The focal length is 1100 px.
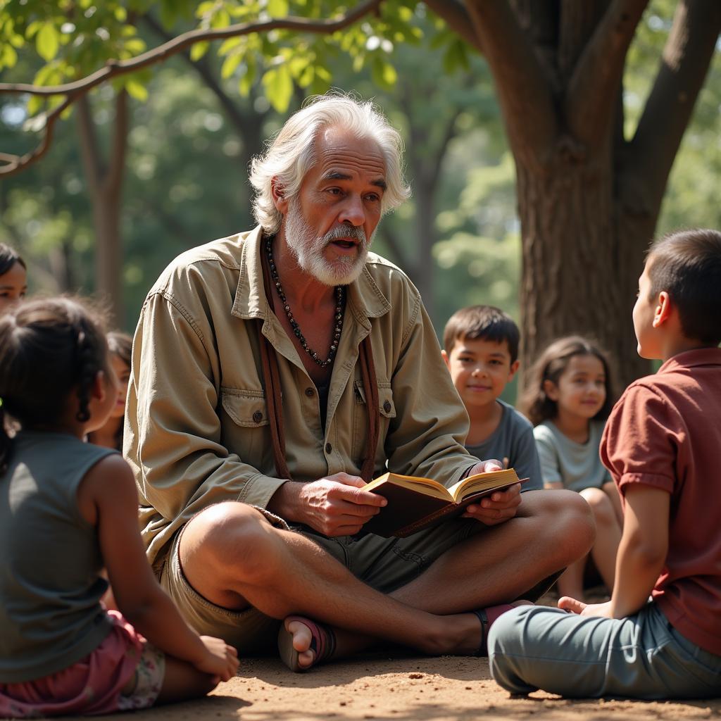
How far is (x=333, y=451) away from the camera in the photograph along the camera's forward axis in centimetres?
401

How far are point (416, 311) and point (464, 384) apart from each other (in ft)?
3.05

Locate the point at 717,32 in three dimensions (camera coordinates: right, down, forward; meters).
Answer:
(2.11, -1.94, 6.47)

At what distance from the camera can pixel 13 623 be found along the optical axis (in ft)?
8.63

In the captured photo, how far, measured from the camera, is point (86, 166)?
13047 mm

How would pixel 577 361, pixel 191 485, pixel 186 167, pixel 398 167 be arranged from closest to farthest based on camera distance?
pixel 191 485, pixel 398 167, pixel 577 361, pixel 186 167

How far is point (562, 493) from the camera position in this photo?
12.7 feet

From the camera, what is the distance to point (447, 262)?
29.6 meters

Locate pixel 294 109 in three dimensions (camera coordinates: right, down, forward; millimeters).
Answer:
(-1404, -5355, 23375)

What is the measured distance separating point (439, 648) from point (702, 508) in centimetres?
122

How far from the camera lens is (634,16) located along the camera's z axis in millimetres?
5727

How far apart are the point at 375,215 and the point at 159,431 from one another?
1249mm

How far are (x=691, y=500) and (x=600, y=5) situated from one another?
4.41 metres

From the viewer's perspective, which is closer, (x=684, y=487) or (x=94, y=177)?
(x=684, y=487)

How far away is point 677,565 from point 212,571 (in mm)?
1432

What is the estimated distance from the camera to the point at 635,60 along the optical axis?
535 inches

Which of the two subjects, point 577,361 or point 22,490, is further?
point 577,361

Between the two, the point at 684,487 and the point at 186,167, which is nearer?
the point at 684,487

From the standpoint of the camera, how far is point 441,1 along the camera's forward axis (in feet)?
20.6

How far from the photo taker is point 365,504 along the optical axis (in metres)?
3.44

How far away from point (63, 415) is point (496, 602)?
180cm

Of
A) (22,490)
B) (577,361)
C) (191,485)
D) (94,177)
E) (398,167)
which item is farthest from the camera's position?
(94,177)

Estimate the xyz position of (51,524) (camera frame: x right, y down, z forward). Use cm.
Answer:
(-75, 40, 266)
